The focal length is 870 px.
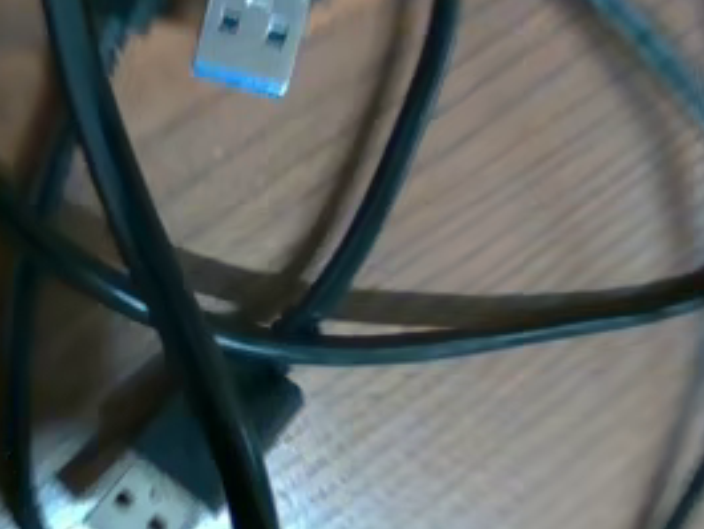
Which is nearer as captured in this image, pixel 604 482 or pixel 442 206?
pixel 442 206

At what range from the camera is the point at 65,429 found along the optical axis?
116 mm

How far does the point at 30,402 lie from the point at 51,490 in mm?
13

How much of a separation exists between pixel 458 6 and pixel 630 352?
0.236ft

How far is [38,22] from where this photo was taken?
111mm

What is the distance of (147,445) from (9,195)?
0.039m

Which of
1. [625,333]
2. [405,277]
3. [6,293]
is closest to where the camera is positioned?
[6,293]

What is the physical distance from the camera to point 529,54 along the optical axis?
0.154 meters

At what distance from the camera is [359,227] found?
0.448 ft

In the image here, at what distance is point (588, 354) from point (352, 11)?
0.075 metres

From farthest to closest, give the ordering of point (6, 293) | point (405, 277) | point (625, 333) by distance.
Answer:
point (625, 333), point (405, 277), point (6, 293)

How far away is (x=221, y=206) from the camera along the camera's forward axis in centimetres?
12.6

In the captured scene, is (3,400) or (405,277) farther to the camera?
(405,277)

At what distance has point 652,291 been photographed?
0.173 metres

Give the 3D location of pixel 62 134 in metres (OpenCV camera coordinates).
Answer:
(-0.039, -0.018, 0.113)

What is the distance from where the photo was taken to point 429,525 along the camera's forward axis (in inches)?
5.91

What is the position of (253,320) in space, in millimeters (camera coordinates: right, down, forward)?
(-15, 8, 130)

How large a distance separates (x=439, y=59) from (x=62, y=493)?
0.088 metres

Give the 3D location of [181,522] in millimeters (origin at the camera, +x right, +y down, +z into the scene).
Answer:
(-23, 35, 113)

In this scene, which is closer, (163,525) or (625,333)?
(163,525)

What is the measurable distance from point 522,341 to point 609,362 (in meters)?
0.023

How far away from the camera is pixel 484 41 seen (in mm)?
149

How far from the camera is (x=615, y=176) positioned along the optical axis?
16.6 cm
